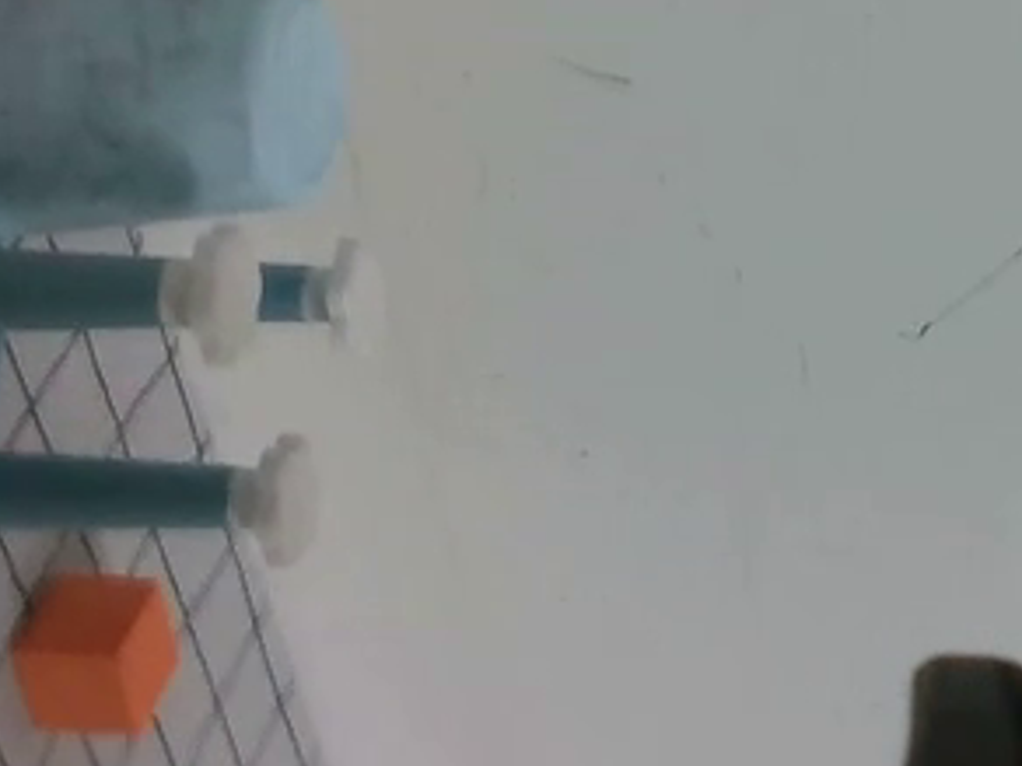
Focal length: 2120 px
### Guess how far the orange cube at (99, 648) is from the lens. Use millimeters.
679 mm

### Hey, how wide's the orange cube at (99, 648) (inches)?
2.1 in

